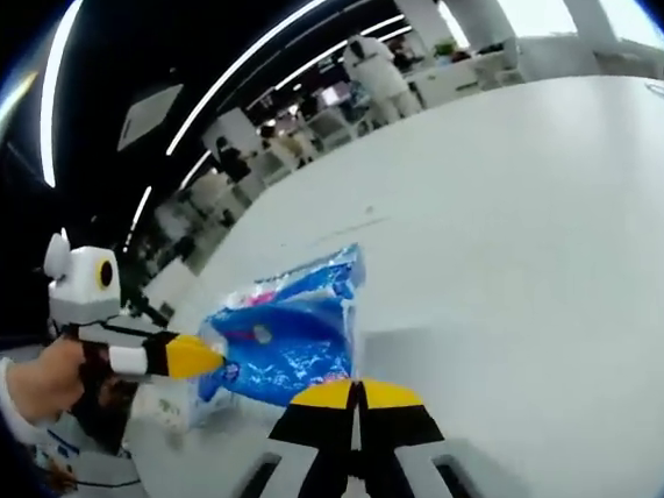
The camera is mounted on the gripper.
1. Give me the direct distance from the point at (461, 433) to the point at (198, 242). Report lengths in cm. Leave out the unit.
581
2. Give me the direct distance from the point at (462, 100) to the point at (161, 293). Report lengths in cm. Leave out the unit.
237
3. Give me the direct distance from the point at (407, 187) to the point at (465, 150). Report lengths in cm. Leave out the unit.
14
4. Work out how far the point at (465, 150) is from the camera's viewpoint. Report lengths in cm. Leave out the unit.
37
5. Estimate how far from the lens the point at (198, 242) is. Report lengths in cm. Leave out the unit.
500
